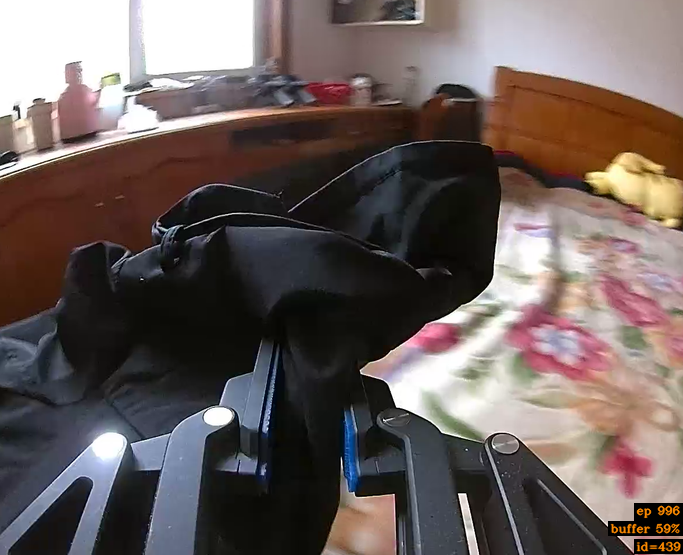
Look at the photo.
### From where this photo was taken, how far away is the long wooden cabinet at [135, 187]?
76.8 centimetres.

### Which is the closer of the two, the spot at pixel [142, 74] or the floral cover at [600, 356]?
The floral cover at [600, 356] is nearer.

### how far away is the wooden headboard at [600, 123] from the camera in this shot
Roughly 111.8 centimetres.

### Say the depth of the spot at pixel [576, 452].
Estimated at 33.6 centimetres.

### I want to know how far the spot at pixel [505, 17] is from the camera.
Around 119.7 centimetres.

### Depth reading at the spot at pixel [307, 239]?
10.5 centimetres, roughly.

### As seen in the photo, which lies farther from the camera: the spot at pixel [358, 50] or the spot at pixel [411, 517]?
The spot at pixel [358, 50] sits farther back.

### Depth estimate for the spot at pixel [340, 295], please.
Looks like 9.7 centimetres.

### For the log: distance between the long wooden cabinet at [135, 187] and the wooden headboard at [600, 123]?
The distance is about 171.0 centimetres.

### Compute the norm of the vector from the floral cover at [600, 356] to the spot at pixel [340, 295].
About 62.0 centimetres apart.

